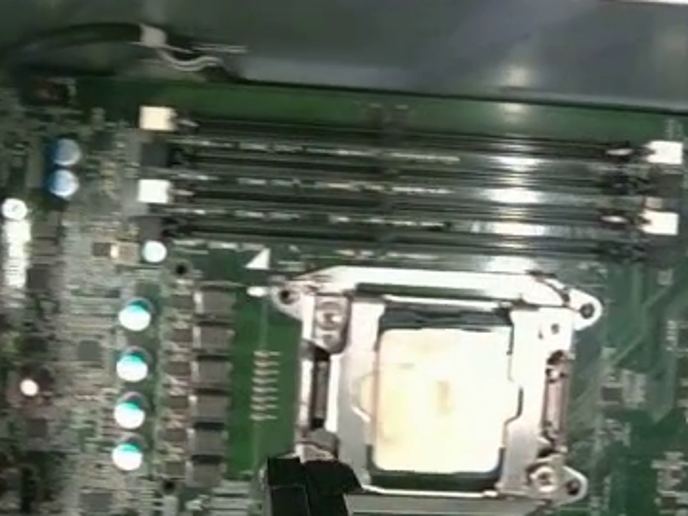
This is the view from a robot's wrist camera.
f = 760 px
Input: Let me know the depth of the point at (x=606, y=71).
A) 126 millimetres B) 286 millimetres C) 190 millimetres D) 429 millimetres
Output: C
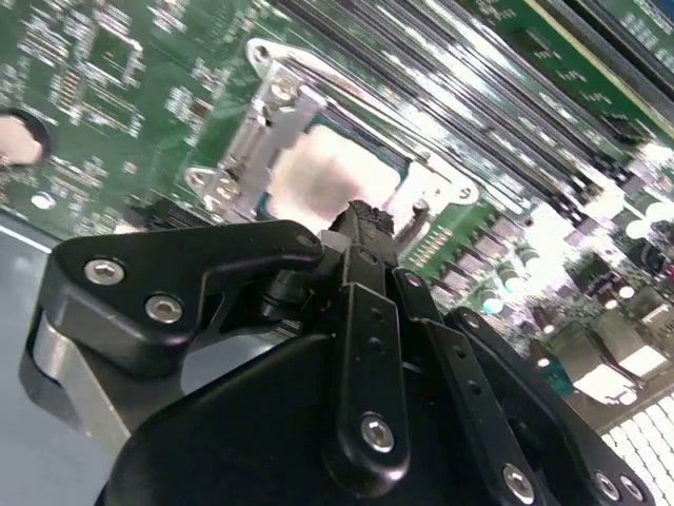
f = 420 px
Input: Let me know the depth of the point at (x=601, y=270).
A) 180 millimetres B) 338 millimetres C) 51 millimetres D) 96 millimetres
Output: A
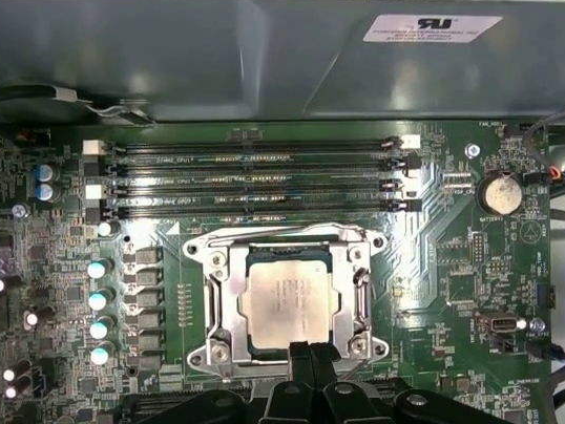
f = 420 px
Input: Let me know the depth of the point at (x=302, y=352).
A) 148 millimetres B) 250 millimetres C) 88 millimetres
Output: A
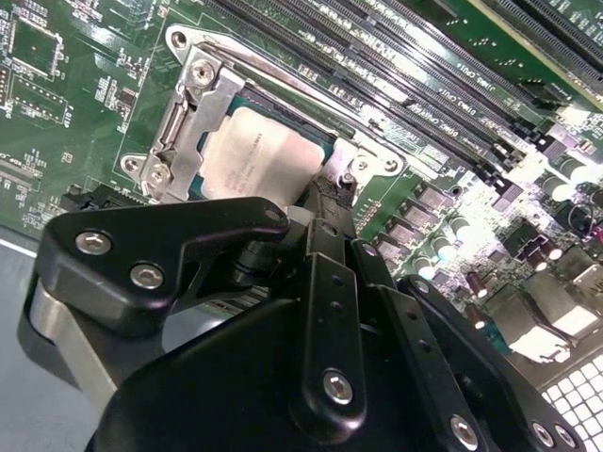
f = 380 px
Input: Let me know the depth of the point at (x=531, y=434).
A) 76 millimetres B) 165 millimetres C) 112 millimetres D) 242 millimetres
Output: A
